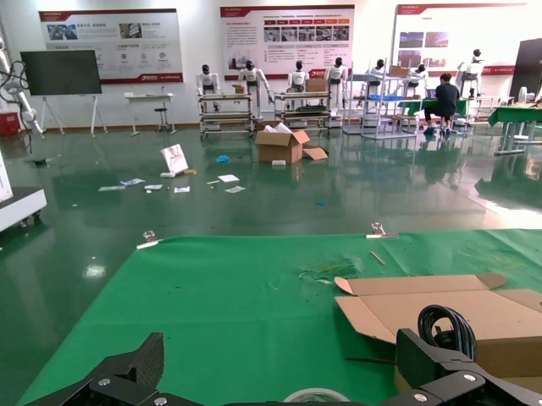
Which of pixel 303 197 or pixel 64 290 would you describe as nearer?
pixel 64 290

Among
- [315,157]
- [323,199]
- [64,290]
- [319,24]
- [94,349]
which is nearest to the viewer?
[94,349]

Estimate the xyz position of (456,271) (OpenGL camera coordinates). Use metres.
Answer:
(0.384, -0.143, -0.673)

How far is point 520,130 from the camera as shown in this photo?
4900 millimetres

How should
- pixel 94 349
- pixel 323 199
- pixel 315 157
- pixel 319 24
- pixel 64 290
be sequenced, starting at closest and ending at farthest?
pixel 94 349 < pixel 64 290 < pixel 323 199 < pixel 315 157 < pixel 319 24

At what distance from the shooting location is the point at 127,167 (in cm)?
412.8

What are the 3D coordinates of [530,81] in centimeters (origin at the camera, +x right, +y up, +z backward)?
(416.9, 190.9, -523.2)

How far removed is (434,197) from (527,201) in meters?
0.794

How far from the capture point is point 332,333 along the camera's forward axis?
0.496 meters

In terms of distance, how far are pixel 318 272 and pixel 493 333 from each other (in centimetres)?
30.5

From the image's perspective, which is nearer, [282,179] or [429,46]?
[282,179]

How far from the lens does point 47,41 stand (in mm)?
5342

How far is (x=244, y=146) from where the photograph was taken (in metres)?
5.124

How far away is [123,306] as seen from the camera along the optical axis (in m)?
0.568

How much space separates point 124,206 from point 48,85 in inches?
160.84

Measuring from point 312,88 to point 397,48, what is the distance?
172.4cm

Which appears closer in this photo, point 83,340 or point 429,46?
point 83,340

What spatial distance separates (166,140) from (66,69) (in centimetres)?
207.1

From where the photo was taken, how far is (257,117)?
5717 mm

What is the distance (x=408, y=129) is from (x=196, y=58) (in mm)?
3800

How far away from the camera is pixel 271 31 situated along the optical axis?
5.578 meters

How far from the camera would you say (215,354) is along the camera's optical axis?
18.24 inches

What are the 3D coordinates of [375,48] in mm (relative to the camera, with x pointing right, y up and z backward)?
(1874, 2682, -5787)
